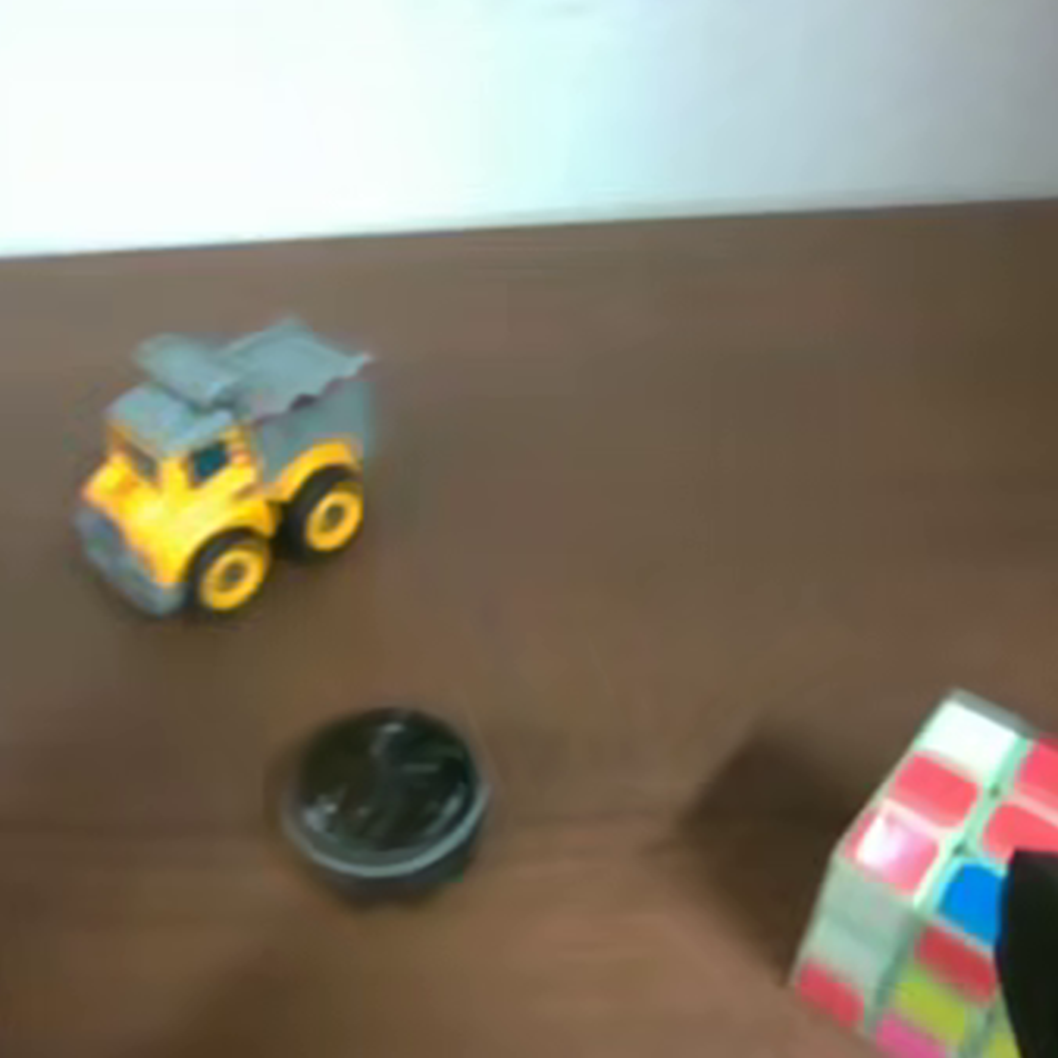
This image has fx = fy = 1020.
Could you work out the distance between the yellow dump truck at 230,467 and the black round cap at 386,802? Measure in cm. I'd say 12.6 centimetres.
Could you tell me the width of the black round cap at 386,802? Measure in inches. Roughly 2.0 inches.
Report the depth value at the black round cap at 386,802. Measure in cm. 25.8 centimetres or so.
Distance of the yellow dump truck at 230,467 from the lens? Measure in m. Approximately 0.328 metres.
